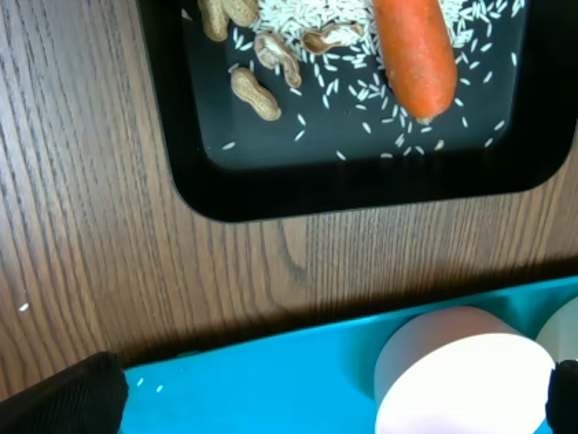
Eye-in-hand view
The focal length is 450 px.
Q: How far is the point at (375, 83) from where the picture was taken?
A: 8.5 in
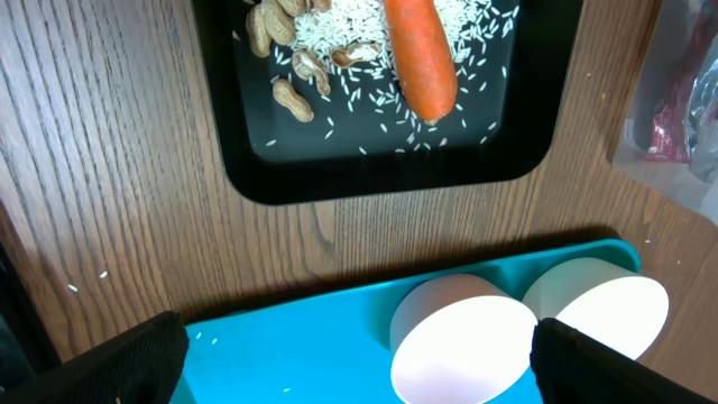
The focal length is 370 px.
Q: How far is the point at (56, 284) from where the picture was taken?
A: 9.3 in
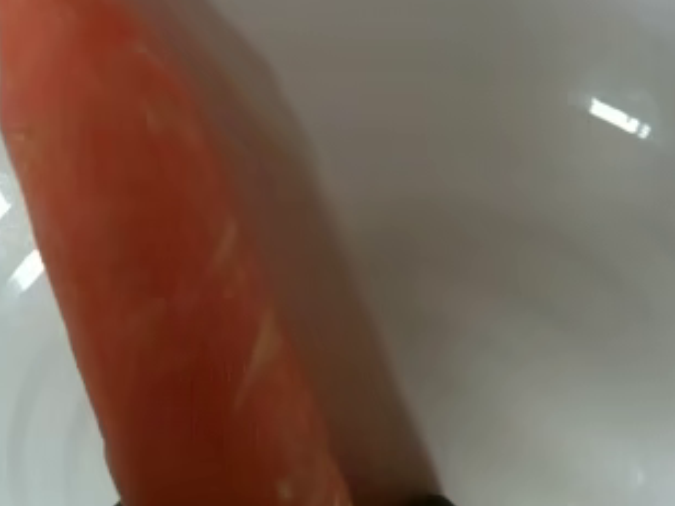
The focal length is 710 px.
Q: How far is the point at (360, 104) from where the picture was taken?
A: 2.9 in
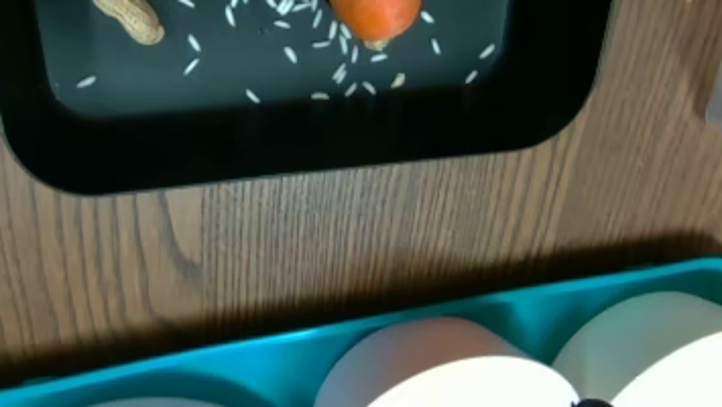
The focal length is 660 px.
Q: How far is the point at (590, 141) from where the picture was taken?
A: 11.6 in
